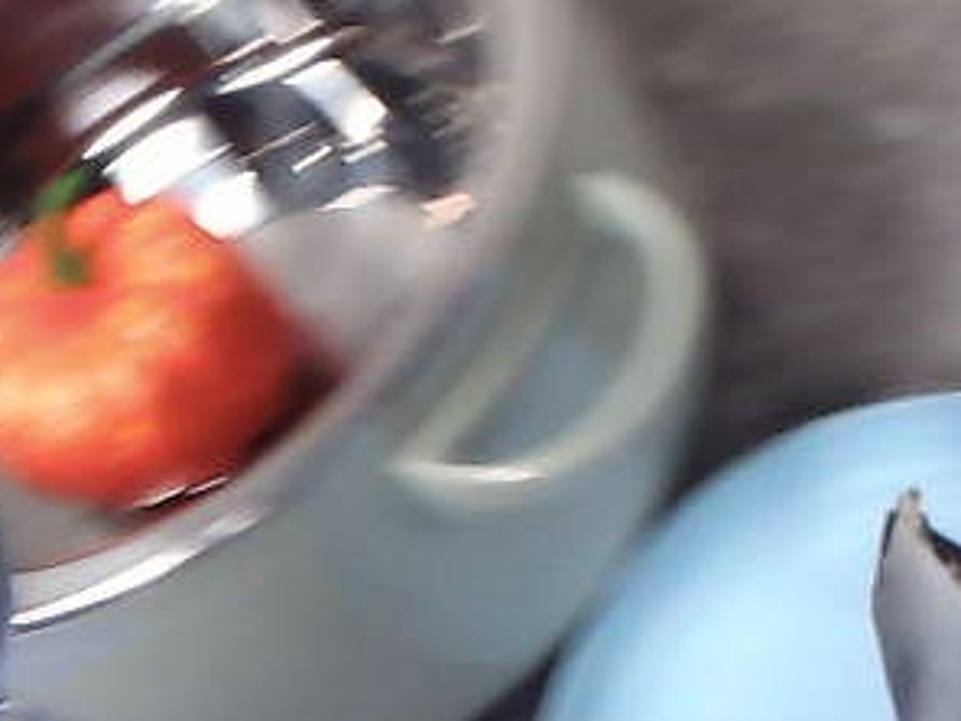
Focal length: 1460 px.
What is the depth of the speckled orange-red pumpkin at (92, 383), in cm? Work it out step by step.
Actual span ≈ 7.6 cm
Edge pixels: (2, 475), (229, 247)
Span in the image = √((229 - 2)² + (475 - 247)²) = 322 px
Depth = focal length × actual span / span in the image = 1460 × 7.6 / 322 = 34.5 cm
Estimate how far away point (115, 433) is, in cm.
33.4
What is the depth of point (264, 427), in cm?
35.2
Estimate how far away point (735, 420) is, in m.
0.38
